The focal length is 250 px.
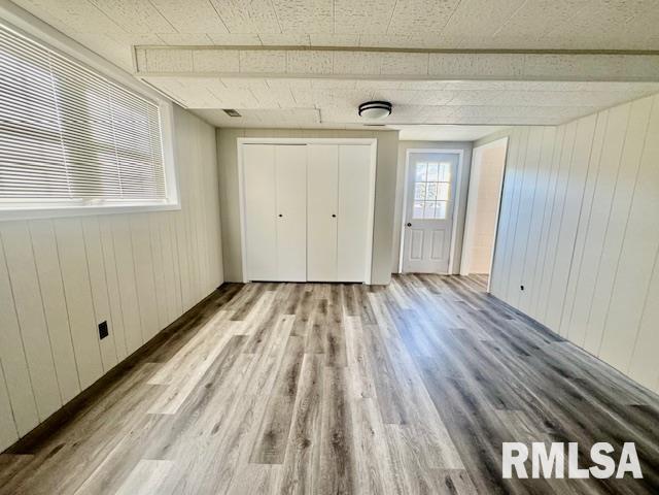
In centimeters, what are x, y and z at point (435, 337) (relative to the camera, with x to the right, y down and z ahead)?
(104, 89, 242)

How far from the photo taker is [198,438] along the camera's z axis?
135cm

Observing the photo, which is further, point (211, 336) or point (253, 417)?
point (211, 336)

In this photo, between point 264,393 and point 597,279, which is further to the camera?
point 597,279

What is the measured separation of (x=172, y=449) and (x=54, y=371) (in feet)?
2.92

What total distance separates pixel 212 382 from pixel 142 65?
2228 millimetres

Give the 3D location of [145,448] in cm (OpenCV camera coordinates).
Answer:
(-98, 106, 130)

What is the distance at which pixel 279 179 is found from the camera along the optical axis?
12.1 ft

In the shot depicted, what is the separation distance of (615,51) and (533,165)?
1447 millimetres

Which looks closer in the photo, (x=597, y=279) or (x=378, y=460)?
(x=378, y=460)

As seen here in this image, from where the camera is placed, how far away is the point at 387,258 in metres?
3.83

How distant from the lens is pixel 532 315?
2.83 m

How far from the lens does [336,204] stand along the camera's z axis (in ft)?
12.3

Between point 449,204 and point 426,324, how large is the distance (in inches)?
98.8

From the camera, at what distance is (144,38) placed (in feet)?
5.01

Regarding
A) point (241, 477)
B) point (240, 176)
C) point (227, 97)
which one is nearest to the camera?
point (241, 477)

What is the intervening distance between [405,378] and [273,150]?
10.8 feet

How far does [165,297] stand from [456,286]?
3.97 meters

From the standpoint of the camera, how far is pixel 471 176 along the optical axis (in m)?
4.18

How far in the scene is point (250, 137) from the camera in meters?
3.54

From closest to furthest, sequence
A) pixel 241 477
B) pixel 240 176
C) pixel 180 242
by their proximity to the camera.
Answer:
pixel 241 477 < pixel 180 242 < pixel 240 176

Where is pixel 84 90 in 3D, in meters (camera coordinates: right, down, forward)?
(-1.66, -1.06, 1.66)

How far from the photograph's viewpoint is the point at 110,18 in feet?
4.42
